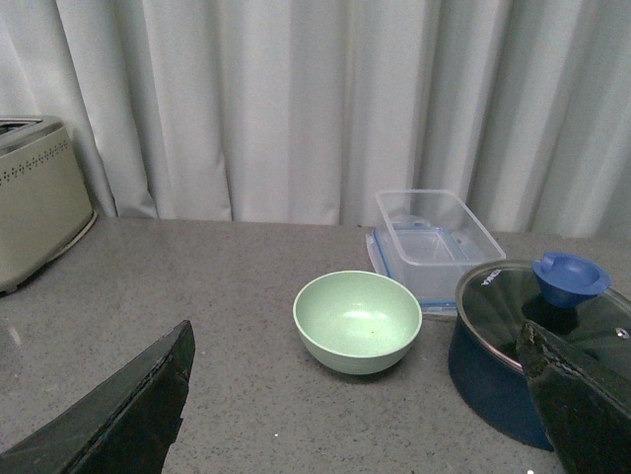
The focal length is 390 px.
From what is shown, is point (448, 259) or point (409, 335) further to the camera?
point (448, 259)

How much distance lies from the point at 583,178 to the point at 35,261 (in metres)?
0.855

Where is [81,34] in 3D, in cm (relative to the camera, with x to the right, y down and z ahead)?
(-32.6, -28.9, 54.1)

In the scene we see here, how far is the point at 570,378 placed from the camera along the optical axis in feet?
0.265

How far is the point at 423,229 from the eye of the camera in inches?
26.51

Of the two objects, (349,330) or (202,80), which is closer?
(349,330)

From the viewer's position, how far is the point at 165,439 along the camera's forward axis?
0.086 meters

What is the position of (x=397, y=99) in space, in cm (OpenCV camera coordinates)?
(12.3, -21.4, 58.9)

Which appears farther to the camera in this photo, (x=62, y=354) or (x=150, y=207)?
(x=150, y=207)

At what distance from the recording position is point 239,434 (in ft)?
1.168

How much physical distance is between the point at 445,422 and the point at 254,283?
30.0 centimetres

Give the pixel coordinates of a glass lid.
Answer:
(502, 308)

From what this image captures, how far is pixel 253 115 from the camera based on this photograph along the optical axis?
0.609 m

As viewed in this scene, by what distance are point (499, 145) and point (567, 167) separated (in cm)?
12.3

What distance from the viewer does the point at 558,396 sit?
0.085 m

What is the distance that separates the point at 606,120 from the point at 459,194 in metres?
0.233

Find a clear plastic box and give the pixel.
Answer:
(434, 240)

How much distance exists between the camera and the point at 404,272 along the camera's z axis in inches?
18.56

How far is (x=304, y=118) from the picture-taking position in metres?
0.605
